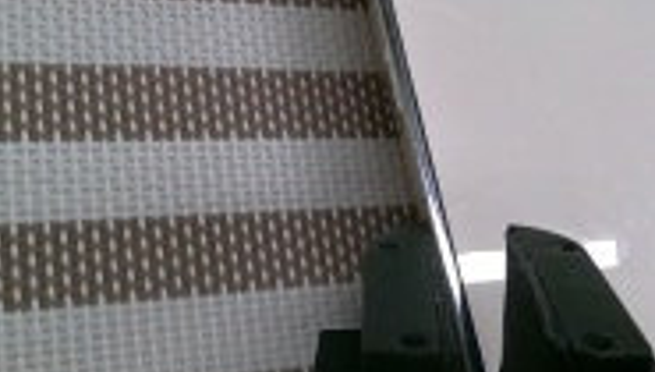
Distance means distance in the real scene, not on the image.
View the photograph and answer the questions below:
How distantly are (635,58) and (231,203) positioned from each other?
82mm

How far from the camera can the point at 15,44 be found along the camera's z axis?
111 millimetres

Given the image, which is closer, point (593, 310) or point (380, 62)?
point (593, 310)

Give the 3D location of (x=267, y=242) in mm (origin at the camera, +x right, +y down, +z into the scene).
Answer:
(-8, 8, 112)

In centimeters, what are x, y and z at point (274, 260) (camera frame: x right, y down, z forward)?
(-0.7, 1.1, 11.1)

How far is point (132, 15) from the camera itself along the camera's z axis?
0.387 ft

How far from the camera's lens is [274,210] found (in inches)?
4.48

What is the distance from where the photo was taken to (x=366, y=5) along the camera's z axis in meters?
0.129

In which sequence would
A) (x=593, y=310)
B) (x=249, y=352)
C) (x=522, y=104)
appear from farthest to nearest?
1. (x=522, y=104)
2. (x=249, y=352)
3. (x=593, y=310)

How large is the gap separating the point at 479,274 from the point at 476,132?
0.024 meters

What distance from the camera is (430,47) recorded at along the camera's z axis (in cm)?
12.3

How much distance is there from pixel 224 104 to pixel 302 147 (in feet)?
0.043

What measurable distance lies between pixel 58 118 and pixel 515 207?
67 mm

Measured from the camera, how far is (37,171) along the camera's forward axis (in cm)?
10.6

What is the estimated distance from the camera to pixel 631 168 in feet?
0.429

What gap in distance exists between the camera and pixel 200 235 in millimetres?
109

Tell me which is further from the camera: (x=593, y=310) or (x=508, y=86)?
(x=508, y=86)

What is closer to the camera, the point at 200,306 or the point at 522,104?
the point at 200,306

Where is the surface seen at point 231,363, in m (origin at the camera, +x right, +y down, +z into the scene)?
(-0.013, 0.024, 0.105)

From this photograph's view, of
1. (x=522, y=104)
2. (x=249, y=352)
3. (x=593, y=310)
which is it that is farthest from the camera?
(x=522, y=104)

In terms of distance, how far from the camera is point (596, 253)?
0.396 feet
